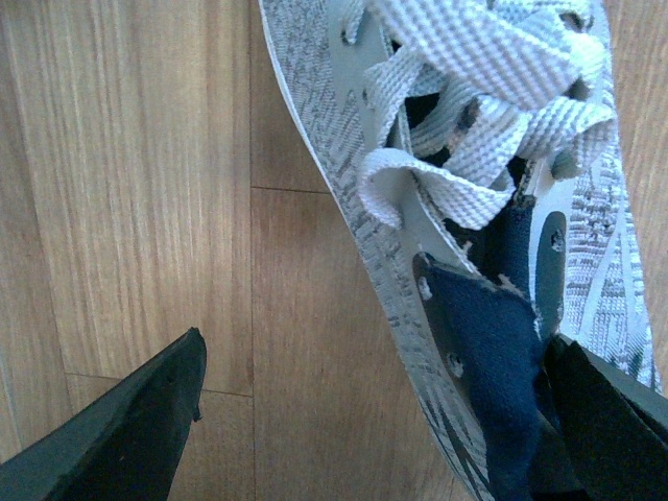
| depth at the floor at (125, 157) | 18 cm. |
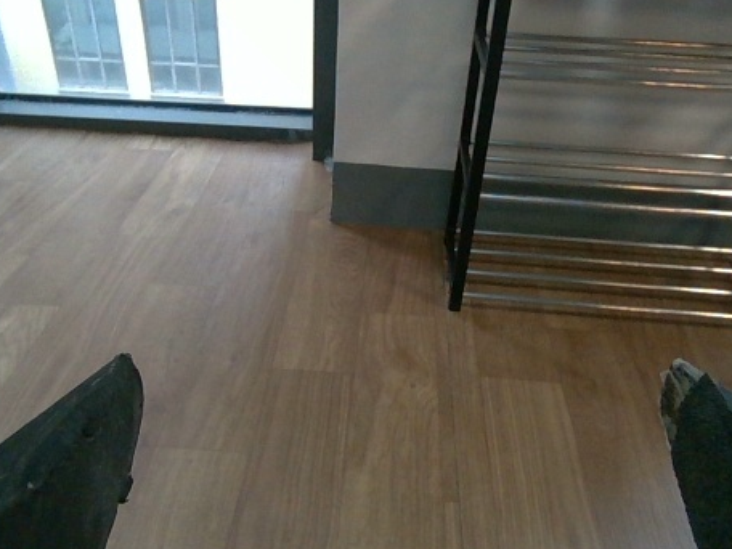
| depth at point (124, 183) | 125 cm. |
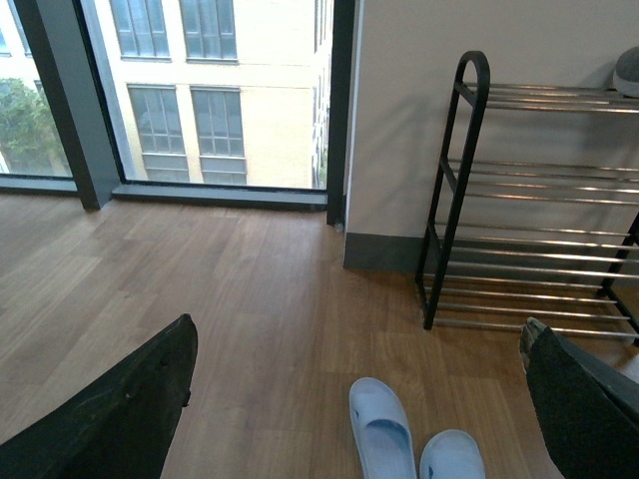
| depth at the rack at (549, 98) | 65 cm. |
